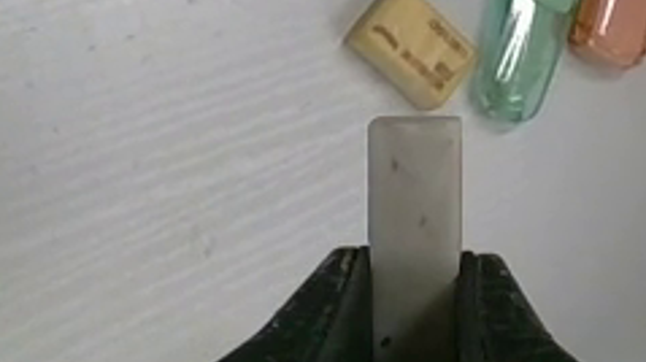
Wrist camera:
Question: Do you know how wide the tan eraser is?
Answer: 2.3 cm

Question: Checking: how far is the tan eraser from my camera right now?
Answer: 29.9 cm

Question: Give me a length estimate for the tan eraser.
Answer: 3.3 cm

